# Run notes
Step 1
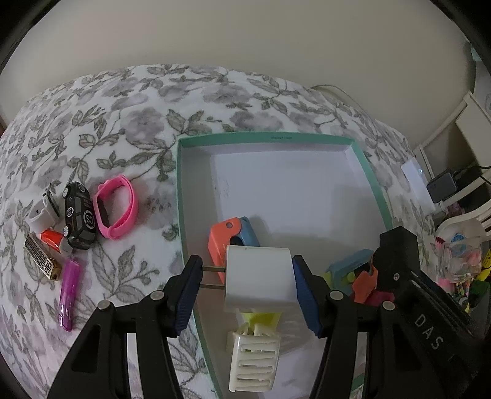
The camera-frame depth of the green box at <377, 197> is 20 cm.
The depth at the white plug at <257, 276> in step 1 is 10 cm.
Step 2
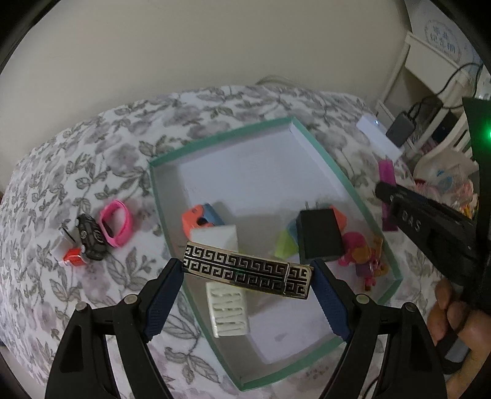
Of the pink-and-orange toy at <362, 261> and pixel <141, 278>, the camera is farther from pixel <141, 278>.
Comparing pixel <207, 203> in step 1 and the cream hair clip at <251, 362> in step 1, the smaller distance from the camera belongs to the cream hair clip at <251, 362> in step 1.
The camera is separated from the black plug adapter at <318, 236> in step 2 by 16 cm.
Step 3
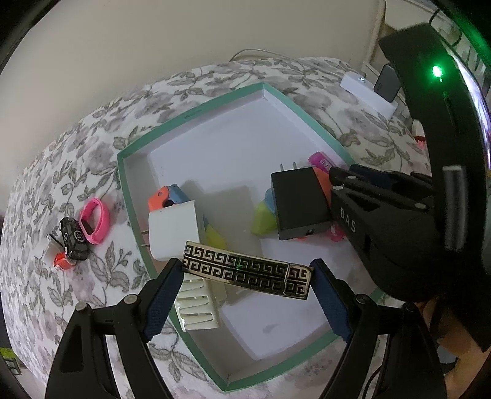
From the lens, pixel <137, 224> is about 17 cm away.
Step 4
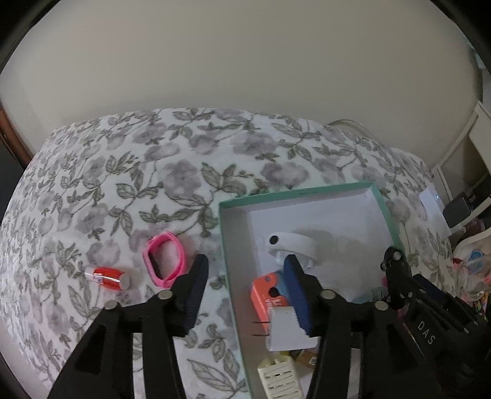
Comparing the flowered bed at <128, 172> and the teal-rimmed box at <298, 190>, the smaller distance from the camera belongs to the teal-rimmed box.
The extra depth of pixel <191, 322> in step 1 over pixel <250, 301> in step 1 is 4 cm.
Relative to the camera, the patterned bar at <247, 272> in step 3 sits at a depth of 10 cm.
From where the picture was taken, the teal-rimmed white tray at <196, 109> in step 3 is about 22 cm away.
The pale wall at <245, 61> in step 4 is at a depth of 28 cm.
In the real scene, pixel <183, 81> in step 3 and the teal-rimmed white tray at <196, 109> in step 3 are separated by 15 cm, point to point.
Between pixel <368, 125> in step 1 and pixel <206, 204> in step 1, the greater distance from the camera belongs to pixel <368, 125> in step 1.
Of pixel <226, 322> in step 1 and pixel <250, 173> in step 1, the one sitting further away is pixel <250, 173> in step 1.
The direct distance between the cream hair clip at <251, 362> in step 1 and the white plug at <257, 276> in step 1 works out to 6 cm.
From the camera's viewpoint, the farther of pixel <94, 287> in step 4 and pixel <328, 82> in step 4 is pixel <328, 82> in step 4.
